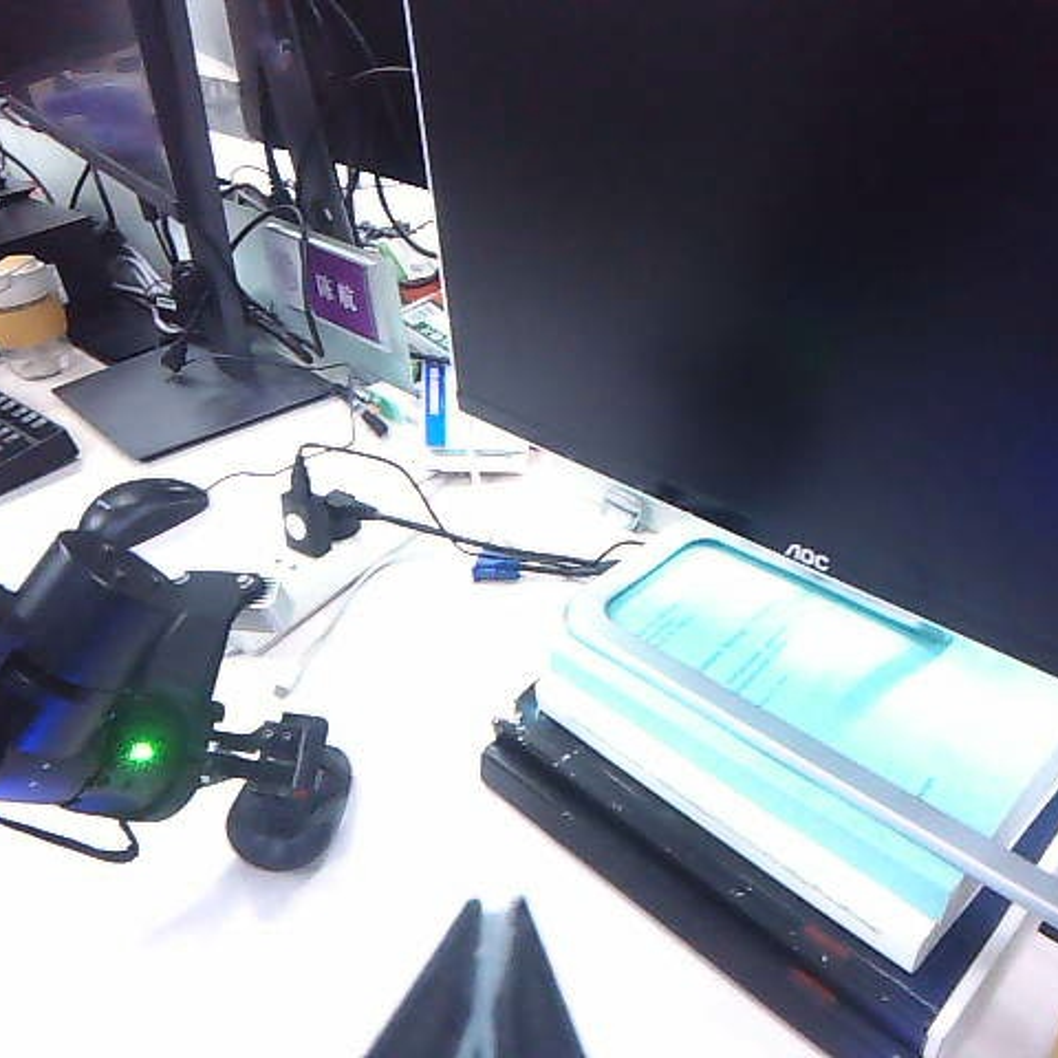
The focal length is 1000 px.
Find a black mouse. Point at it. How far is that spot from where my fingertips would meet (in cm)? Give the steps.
Where the fingertips would meet: pixel (494, 915), depth ~ 9.6 cm
Black mouse: pixel (131, 512), depth ~ 86.6 cm
Ahead = object depth - fingertip depth = 86.6 - 9.6 = 77.0 cm
Right of the fingertips ~ -38.4 cm
Down from the fingertips ~ -4.9 cm
Distance = sqrt(ahead**2 + right**2 + down**2) = sqrt(77.0**2 + (-38.4)**2 + (-4.9)**2) = 86.2 cm
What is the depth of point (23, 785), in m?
0.41
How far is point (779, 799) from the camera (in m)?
0.50
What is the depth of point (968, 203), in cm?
35.4
